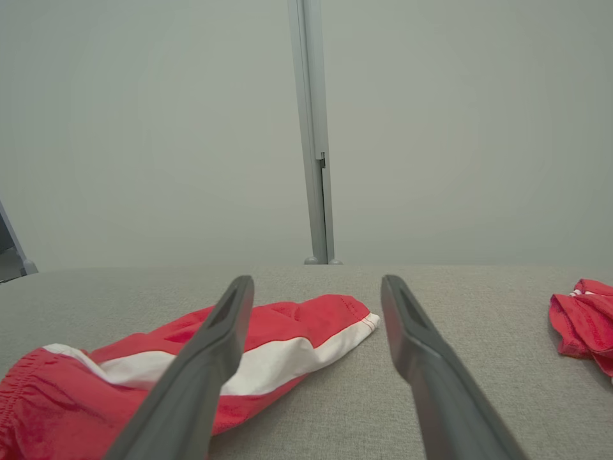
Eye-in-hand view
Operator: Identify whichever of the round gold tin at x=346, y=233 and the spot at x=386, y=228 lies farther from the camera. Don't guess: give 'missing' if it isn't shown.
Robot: missing
Operator: Give the pixel coordinates of any garment. Don't guess: give 'missing' if it isn't shown.
Robot: x=260, y=358
Operator: So how far away from us is the spot at x=200, y=134 in this picture, in inches? Round it.
Robot: The camera is 31 inches from the spot at x=200, y=134.
